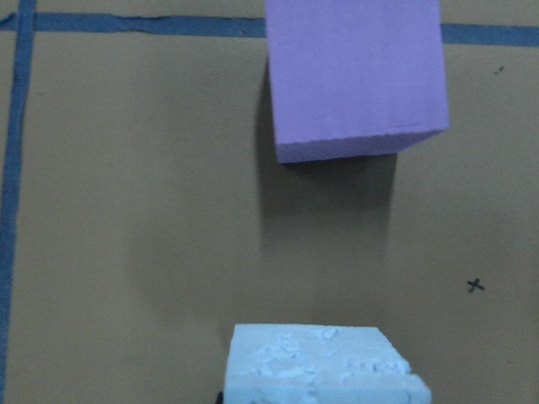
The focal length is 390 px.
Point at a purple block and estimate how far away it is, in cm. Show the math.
Location: (358, 75)
Opposite edges: (271, 81), (443, 67)
Span in pixels = sqrt((443 - 271)**2 + (81 - 67)**2) = 173 px
True span ~ 6.5 cm
Depth = focal length * true span / span in pixels = 390 * 6.5 / 173 = 14.7 cm
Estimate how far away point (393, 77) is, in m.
0.146
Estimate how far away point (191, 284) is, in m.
0.211
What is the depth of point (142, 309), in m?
0.212
